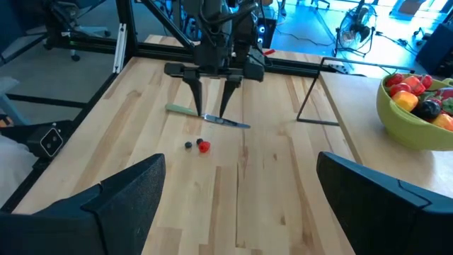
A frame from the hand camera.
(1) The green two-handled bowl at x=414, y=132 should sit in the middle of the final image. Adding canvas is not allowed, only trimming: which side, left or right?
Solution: left
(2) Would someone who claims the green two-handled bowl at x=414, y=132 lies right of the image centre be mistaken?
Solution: no
